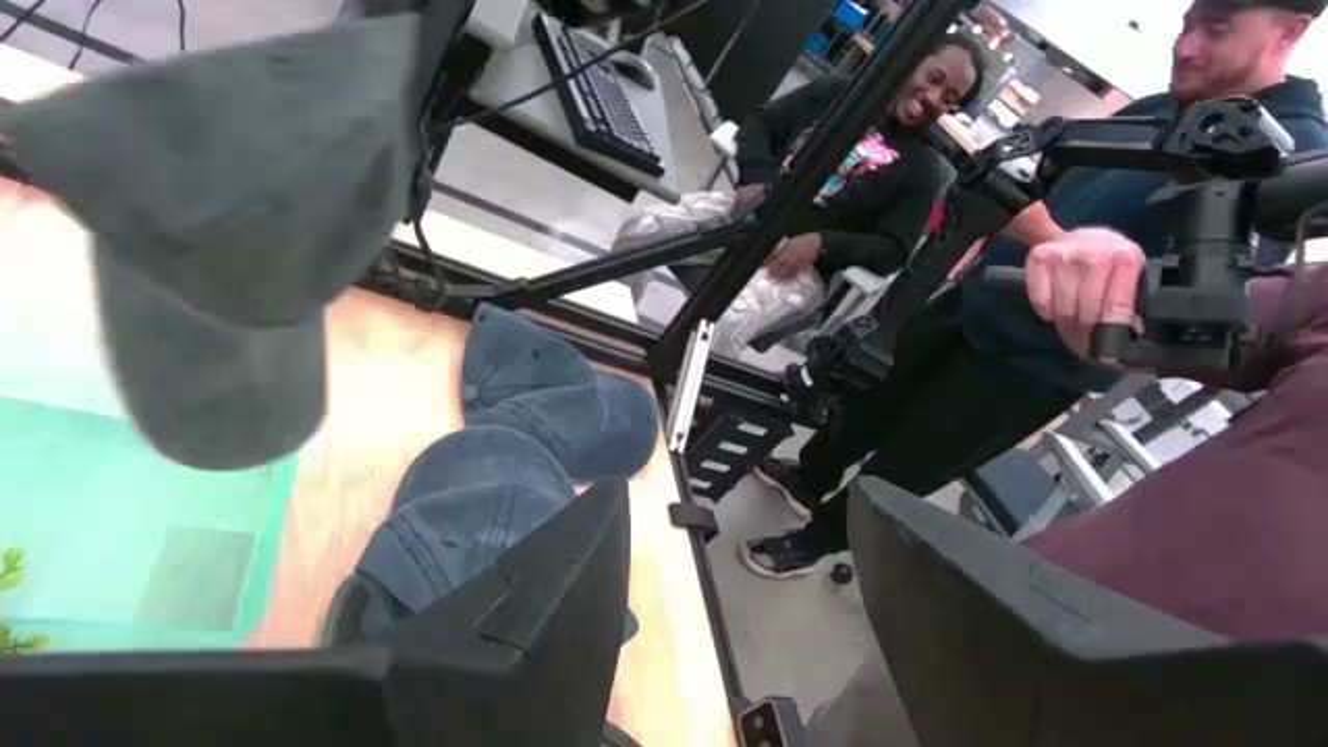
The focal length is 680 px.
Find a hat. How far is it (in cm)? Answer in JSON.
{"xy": [536, 393], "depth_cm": 61.3}
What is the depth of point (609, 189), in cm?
112.6
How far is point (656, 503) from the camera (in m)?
0.69
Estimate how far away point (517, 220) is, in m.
2.71
